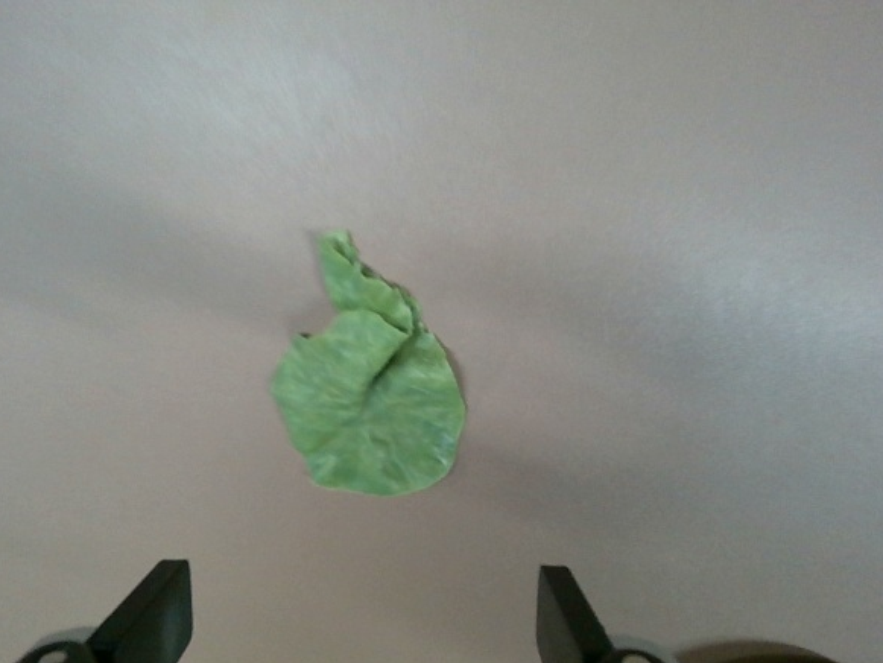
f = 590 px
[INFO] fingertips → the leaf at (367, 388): 164 millimeters
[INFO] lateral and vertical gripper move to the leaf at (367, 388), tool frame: left by 9 millimeters, up by 39 millimeters
